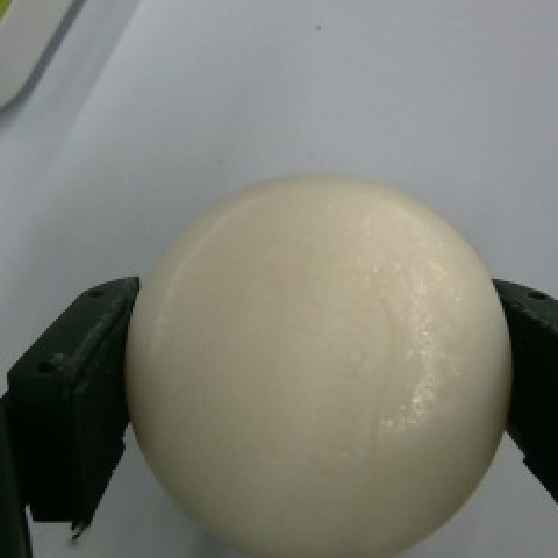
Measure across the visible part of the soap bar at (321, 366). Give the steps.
Actual size ≈ 6.0 cm
Edge pixels: (126, 366), (510, 366)
Size in the image = 510 - 126 = 384 px
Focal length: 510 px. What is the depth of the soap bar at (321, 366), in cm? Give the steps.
Distance = focal length · actual size / size in the image = 510 · 6.0 / 384 = 8.0 cm
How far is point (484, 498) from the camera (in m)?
0.128
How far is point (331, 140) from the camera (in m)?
0.146
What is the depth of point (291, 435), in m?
0.072
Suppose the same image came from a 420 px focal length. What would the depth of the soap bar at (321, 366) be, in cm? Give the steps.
Distance = focal length · actual size / size in the image = 420 · 6.0 / 384 = 6.6 cm
